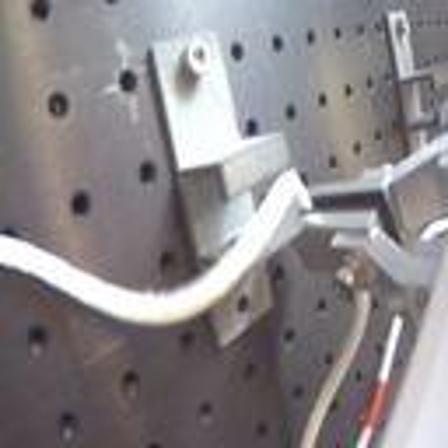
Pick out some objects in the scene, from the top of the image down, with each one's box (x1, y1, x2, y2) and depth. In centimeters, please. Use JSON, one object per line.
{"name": "silver metal bracket", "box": [385, 10, 448, 154], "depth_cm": 22.1}
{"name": "silver metal bracket", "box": [154, 32, 290, 346], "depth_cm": 10.8}
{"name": "red and white cable", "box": [357, 315, 402, 448], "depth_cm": 20.9}

